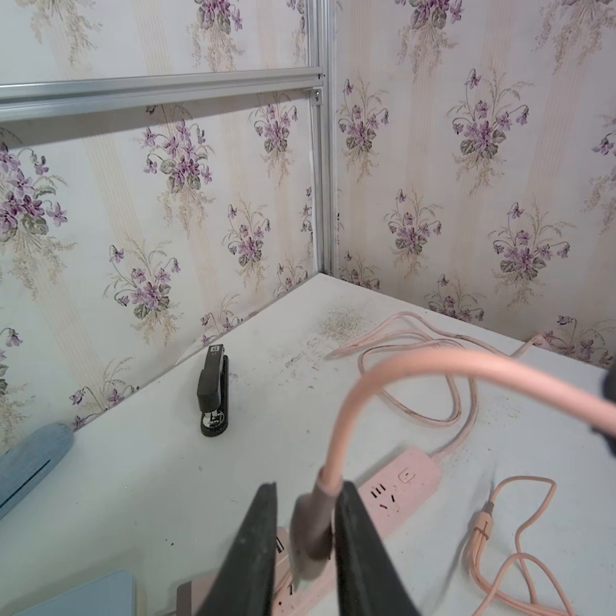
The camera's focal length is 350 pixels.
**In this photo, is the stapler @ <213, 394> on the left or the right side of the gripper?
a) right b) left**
b

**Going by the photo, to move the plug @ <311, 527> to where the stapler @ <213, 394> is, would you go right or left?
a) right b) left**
b

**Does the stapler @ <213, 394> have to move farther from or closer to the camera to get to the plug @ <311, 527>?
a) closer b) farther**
a

